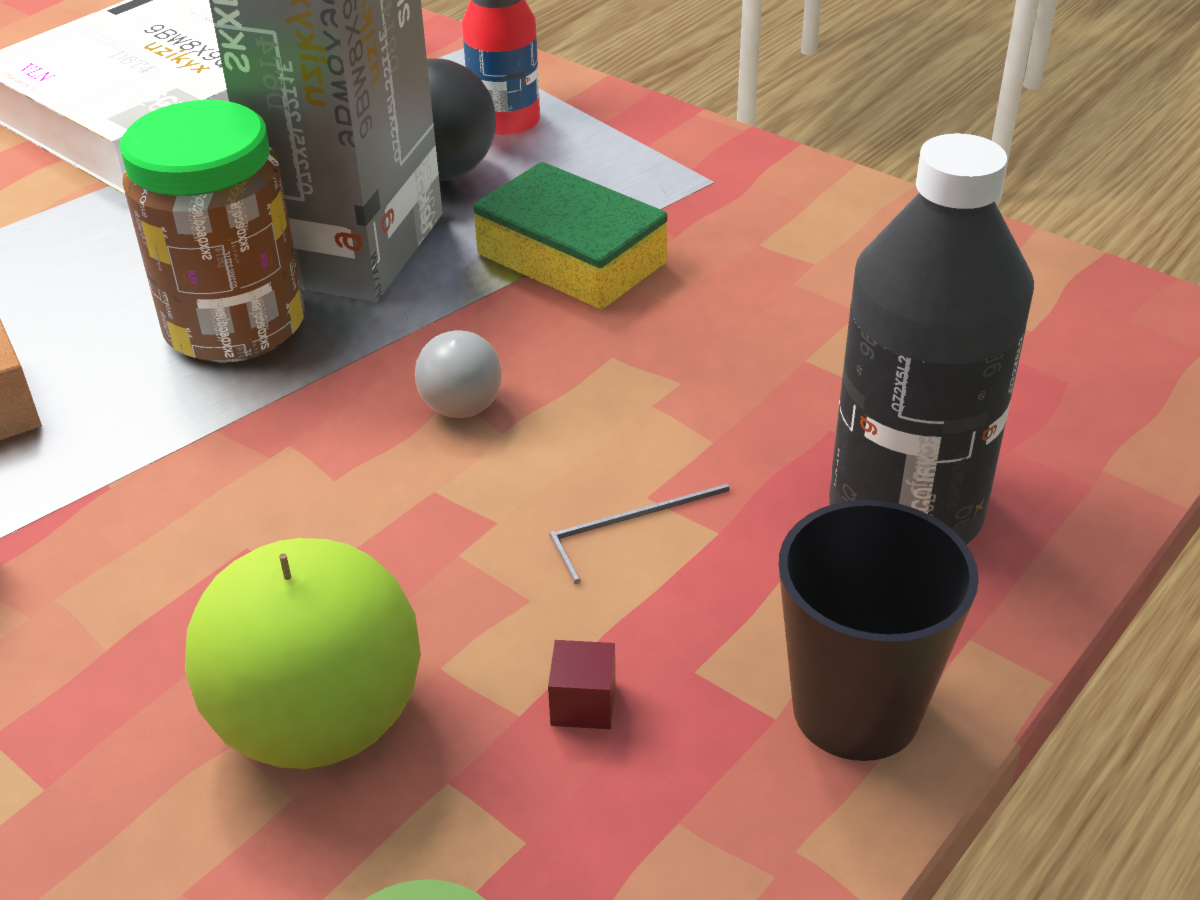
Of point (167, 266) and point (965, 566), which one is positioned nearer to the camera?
point (965, 566)

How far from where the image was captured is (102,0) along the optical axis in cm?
103.4

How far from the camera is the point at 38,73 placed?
0.87m

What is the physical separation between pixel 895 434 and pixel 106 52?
576 millimetres

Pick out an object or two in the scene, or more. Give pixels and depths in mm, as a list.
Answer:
- cup (877, 593): 540 mm
- hex key (620, 518): 623 mm

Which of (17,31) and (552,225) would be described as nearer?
(552,225)

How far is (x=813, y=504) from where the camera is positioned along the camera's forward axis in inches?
24.83

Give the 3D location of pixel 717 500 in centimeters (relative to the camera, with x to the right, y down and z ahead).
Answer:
(5.1, 2.2, 63.4)

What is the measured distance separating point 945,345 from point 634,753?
0.610 ft

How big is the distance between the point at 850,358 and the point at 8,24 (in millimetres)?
711

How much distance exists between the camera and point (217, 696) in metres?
0.49

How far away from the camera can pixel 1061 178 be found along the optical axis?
2.21m

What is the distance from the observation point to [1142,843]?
1335 mm

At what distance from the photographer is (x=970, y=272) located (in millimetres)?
526

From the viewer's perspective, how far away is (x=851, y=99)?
2413mm

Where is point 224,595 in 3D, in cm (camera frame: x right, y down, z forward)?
(-12.7, 4.9, 49.9)

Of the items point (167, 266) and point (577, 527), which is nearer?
point (577, 527)

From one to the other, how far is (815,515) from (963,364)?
0.272 ft
